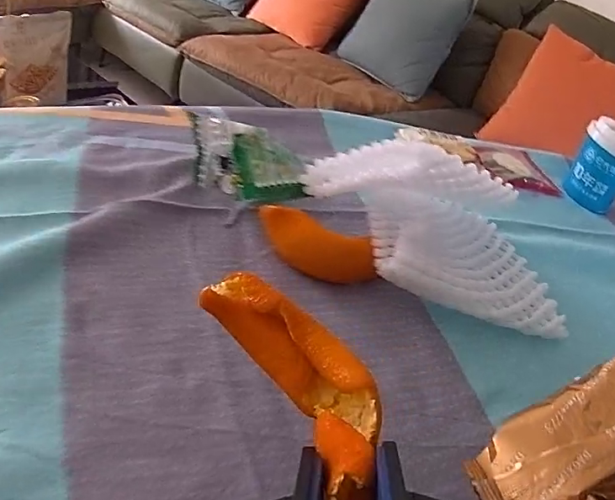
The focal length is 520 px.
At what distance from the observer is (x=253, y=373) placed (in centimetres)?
17.7

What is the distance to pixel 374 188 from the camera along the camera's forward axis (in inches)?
9.10

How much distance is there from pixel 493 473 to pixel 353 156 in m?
0.145

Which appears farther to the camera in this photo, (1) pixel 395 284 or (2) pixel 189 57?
(2) pixel 189 57

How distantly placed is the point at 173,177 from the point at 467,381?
17.3 cm

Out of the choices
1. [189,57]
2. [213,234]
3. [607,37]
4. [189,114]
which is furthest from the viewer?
[189,57]

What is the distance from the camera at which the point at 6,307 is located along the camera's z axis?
171 millimetres

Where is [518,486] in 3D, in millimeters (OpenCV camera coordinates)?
(60, 66, 127)

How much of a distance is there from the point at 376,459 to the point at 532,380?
0.434 feet

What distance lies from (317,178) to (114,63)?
2.035 meters

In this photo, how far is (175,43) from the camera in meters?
1.571

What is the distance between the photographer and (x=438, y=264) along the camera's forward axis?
9.00 inches

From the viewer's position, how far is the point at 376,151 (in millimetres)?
222

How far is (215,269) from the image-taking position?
8.45 inches

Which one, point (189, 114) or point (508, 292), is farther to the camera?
point (189, 114)

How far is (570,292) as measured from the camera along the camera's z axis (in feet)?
0.896

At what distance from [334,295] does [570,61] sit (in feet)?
4.005

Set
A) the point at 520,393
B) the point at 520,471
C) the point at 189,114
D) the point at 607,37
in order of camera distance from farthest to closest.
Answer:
the point at 607,37 → the point at 189,114 → the point at 520,393 → the point at 520,471

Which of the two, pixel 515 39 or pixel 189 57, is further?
pixel 189 57

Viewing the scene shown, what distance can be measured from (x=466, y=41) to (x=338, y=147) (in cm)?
126.2

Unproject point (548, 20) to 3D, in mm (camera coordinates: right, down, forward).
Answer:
(695, -714, 1323)

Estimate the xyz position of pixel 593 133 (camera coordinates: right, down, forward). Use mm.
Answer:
(235, -106, 380)

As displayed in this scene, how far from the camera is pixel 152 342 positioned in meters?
0.177
